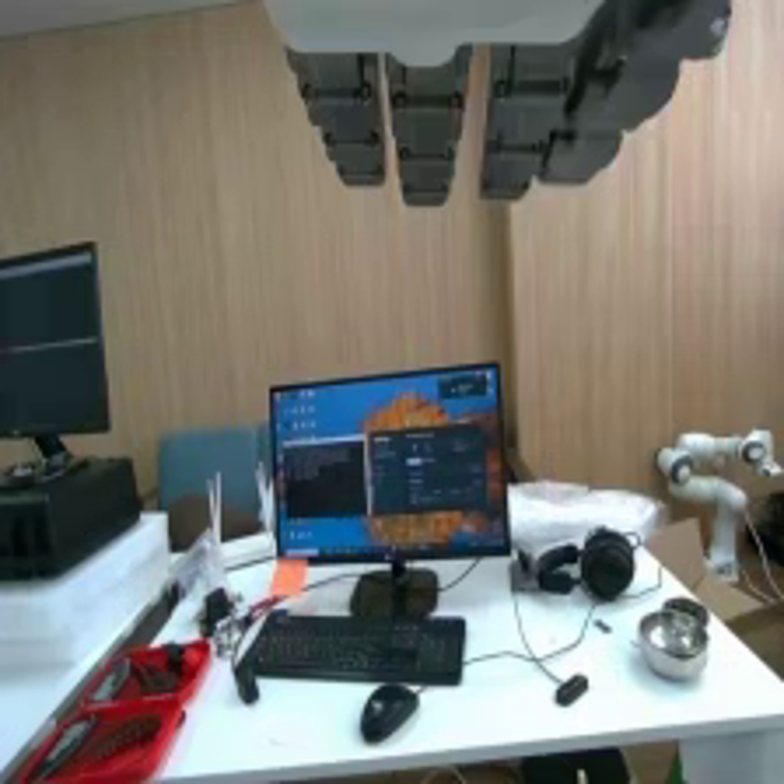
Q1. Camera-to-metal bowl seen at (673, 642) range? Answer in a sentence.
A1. The estimated depth of the metal bowl seen at (673, 642) from the camera is 81.0 cm.

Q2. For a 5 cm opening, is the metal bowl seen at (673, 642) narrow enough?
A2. No.

